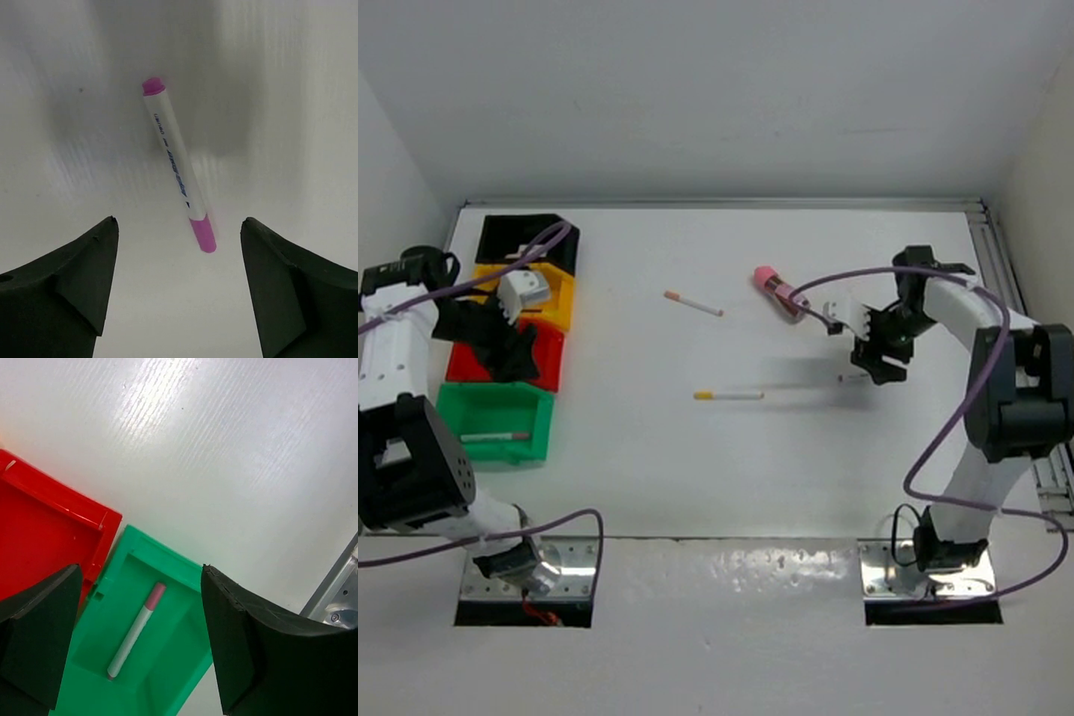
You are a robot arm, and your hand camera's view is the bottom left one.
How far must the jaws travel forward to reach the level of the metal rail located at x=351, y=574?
Around 9.8 centimeters to go.

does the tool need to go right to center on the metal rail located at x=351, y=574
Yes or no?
Yes

